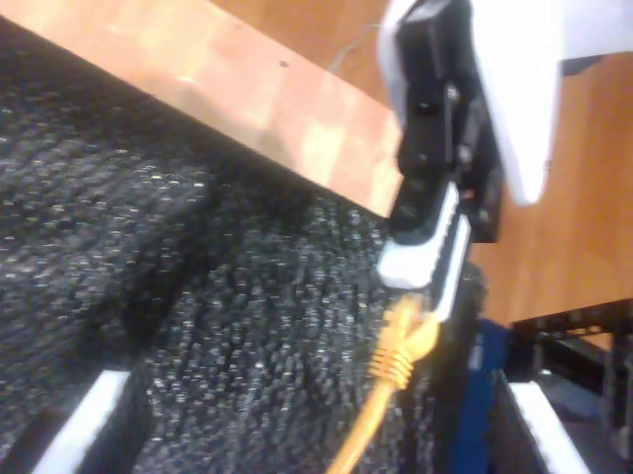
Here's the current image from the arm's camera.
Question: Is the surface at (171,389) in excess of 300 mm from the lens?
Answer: yes

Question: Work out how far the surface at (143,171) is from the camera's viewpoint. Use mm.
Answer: 468

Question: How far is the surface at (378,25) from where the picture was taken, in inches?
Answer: 76.8

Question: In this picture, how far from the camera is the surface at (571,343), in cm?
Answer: 64.0

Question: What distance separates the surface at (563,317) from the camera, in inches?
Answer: 24.5

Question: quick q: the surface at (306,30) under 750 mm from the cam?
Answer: no

